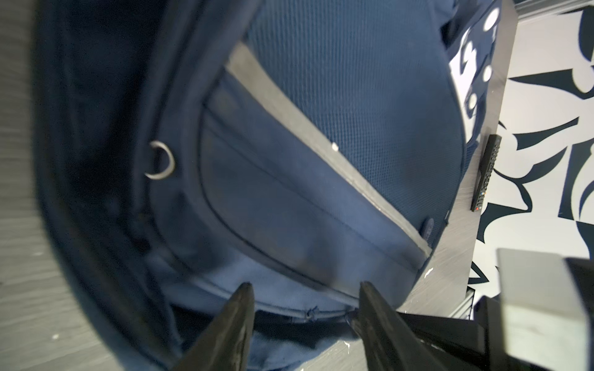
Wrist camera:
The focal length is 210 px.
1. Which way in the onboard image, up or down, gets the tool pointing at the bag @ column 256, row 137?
up
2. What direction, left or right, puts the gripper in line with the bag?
left
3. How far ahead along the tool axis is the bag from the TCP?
about 2.2 centimetres
